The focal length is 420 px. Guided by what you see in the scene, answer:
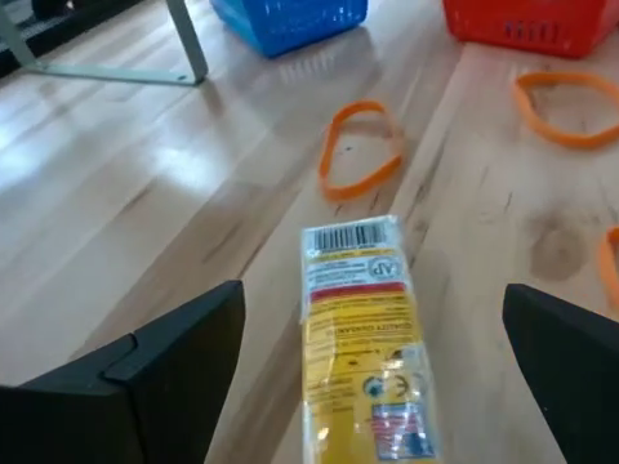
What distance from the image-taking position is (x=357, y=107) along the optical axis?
0.775 ft

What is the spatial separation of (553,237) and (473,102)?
106 mm

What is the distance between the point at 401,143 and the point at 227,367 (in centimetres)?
15.0

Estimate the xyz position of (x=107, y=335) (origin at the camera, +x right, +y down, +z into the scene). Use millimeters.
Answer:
(-74, 38, 158)

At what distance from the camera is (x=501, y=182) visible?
17.5 centimetres

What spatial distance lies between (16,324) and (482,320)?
17.7 centimetres

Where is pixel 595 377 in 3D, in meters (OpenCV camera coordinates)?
(0.051, 0.026, 0.071)

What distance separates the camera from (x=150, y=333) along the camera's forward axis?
0.261 feet

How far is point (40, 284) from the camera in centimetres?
18.6

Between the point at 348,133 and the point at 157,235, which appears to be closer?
the point at 157,235

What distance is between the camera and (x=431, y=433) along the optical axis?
98 millimetres

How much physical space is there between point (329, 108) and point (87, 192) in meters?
0.143

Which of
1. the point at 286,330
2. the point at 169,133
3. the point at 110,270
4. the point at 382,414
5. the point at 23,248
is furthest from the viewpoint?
the point at 169,133

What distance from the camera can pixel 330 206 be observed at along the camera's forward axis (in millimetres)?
185

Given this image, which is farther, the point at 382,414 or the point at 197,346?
the point at 382,414

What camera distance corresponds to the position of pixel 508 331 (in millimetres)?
101

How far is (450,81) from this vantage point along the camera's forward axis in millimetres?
246
